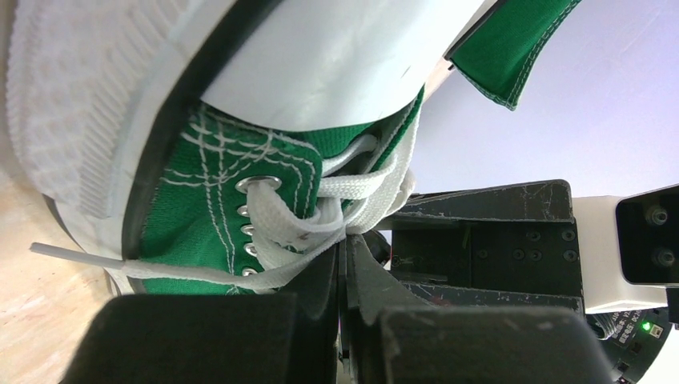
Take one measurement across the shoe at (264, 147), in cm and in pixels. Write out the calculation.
True span ≈ 9.4 cm
Edges: (13, 147), (412, 147)
Span in pixels = 412 − 13 = 399 px
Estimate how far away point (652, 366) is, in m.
0.194
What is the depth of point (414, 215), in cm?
17.0
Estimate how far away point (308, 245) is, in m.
0.092
